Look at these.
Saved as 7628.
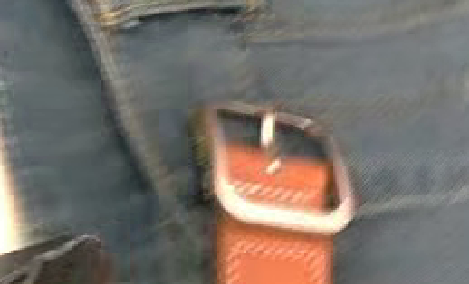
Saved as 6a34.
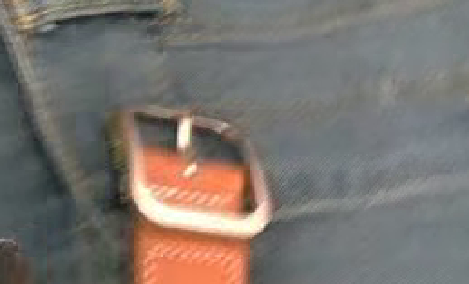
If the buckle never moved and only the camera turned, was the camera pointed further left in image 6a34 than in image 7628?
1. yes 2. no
2

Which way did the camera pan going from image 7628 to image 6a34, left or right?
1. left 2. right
2

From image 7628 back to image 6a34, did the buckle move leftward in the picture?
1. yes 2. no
1

